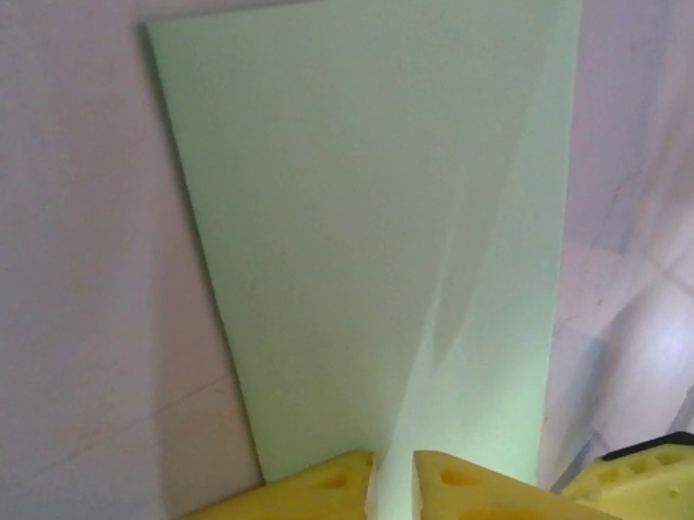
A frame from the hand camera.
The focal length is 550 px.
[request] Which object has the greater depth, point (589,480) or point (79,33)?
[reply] Point (589,480).
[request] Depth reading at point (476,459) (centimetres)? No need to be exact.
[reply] Approximately 14 centimeters.
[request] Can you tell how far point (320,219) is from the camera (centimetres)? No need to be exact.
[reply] Approximately 7 centimeters.
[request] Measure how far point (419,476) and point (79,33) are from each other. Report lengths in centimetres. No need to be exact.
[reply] Approximately 7 centimeters.
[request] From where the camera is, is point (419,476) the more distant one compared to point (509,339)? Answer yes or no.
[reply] No.
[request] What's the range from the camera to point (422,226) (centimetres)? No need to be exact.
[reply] Approximately 9 centimeters.
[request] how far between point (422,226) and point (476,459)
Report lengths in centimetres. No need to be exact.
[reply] Approximately 8 centimeters.
